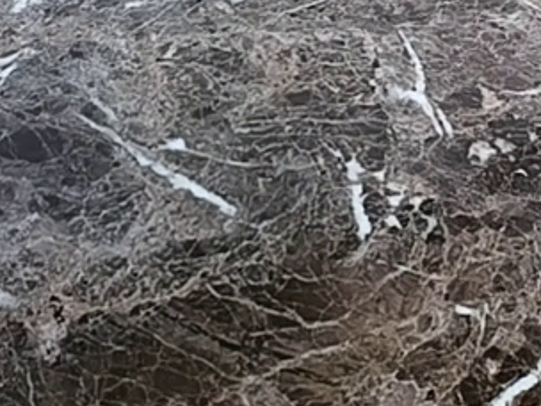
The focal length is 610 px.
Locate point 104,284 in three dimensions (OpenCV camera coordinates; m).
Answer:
(-0.064, 0.032, 0.229)

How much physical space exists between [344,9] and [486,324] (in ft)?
0.598

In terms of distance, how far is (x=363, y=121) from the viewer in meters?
0.283

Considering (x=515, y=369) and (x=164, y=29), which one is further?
(x=164, y=29)

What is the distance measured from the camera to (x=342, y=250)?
0.817 ft

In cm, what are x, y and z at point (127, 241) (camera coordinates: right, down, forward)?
(-5.7, 1.6, 23.9)

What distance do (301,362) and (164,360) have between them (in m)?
0.050

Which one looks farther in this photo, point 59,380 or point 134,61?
point 134,61

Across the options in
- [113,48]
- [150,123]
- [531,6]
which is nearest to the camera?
[150,123]

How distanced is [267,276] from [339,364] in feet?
0.145

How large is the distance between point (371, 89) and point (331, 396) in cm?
15.0

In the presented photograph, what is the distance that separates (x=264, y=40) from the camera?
0.302m

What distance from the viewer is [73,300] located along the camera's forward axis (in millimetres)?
224

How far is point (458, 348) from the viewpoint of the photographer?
23.3 centimetres

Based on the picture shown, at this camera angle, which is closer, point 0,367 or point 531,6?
point 0,367

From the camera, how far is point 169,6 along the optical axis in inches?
12.08

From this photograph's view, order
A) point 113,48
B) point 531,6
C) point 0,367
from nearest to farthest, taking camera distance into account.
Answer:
1. point 0,367
2. point 113,48
3. point 531,6

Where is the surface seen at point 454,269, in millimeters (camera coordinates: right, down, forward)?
(78, 29, 250)

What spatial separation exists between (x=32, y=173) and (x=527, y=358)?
0.222m

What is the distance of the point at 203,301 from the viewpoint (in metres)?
0.231

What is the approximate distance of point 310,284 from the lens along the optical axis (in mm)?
240

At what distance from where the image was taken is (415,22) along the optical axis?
323 mm

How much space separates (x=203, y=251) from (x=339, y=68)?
0.120m
